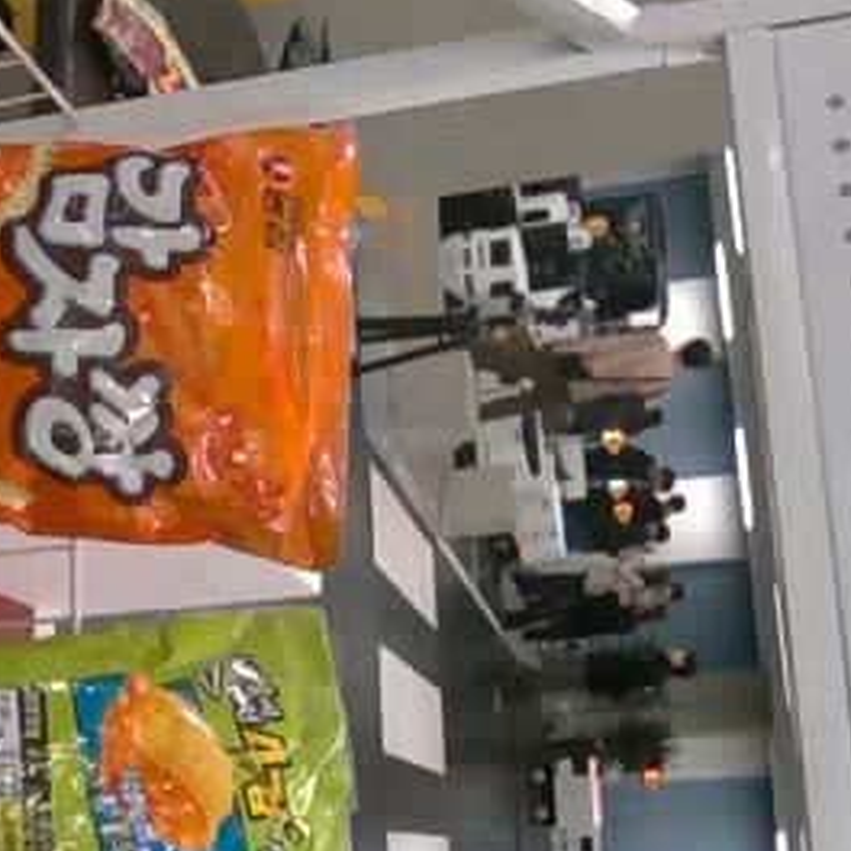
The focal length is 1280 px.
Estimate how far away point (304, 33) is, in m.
1.621
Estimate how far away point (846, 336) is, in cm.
40.3
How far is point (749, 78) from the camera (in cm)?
42.6
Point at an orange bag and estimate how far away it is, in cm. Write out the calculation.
Location: (69, 336)
Edge pixels: (12, 525), (19, 145)
Apparent size = sqrt((19 - 12)^2 + (525 - 145)^2) = 380 px
Actual size: about 13.3 cm
Distance from the camera = focal length * actual size / apparent size = 1280 * 13.3 / 380 = 44.8 cm
